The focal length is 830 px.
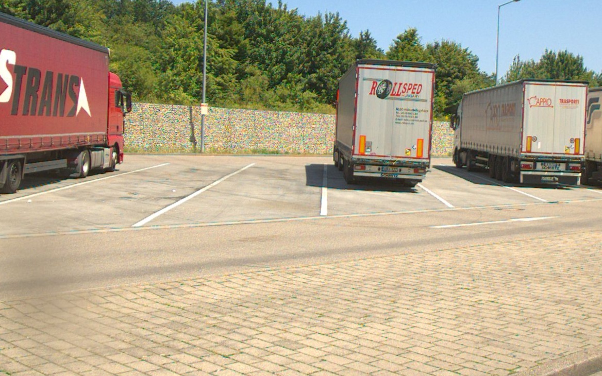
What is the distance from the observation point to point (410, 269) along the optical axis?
9.65 m

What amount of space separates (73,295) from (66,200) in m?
12.7

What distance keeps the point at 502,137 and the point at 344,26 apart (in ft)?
95.2

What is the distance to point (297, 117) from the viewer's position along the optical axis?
178 feet

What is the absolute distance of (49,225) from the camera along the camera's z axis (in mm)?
15282

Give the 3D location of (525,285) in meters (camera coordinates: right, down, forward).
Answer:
(2.37, 0.98, 8.72)

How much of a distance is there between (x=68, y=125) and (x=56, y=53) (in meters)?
2.21

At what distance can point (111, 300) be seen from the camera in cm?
737

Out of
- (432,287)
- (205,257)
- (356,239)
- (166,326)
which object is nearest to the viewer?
(166,326)

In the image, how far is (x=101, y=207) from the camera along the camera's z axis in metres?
18.5

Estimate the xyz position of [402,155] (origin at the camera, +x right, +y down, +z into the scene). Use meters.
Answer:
(3.24, -1.00, 26.56)

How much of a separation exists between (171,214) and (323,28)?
45261mm

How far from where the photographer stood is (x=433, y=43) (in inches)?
2871

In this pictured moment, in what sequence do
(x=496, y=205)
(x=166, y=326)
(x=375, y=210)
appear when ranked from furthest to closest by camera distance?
(x=496, y=205) > (x=375, y=210) > (x=166, y=326)

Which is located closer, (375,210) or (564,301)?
(564,301)

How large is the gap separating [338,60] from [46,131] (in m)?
40.3

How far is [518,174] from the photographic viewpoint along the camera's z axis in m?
33.6

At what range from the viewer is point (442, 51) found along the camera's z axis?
235 feet

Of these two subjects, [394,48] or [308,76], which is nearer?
[308,76]

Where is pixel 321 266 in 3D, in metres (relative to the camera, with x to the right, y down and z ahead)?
(0.23, 0.84, 9.45)

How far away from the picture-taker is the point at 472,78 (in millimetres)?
72183

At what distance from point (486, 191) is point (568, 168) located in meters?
5.69
